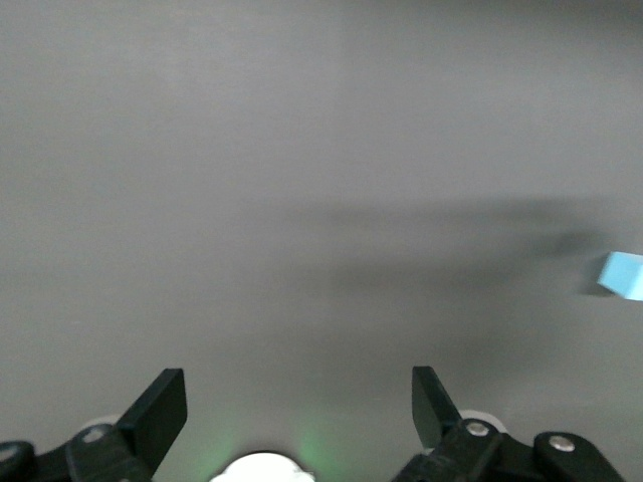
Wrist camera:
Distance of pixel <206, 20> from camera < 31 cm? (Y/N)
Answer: N.
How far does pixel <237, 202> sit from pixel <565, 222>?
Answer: 50.2 cm.
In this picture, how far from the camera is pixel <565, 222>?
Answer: 60.4 cm.
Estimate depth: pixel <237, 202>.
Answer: 54.9 cm.
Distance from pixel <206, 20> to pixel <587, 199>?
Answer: 60.0 cm.
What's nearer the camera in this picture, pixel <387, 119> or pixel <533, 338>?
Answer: Pixel <387, 119>.
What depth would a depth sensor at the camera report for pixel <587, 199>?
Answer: 59.5 cm.
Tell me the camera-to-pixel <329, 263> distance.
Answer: 58.9 cm.
